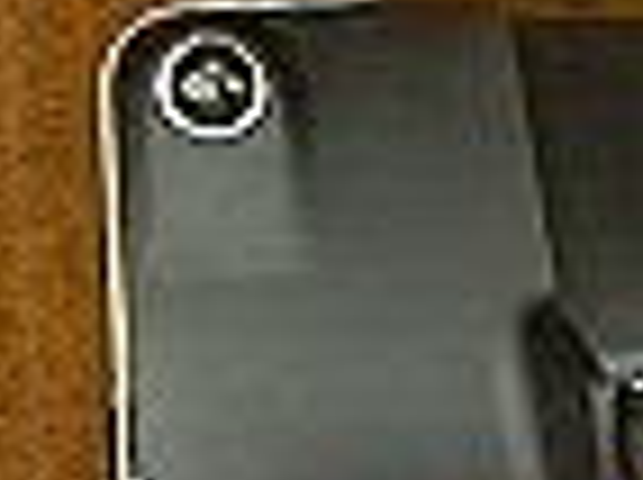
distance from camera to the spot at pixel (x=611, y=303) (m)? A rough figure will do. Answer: 0.46 m
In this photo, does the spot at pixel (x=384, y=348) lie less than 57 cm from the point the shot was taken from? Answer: Yes
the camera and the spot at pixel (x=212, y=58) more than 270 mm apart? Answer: Yes
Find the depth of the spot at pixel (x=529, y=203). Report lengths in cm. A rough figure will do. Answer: 45 cm
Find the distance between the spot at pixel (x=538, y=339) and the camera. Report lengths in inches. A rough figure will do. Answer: 17 in
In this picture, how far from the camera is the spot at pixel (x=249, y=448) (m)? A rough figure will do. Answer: 0.42 m
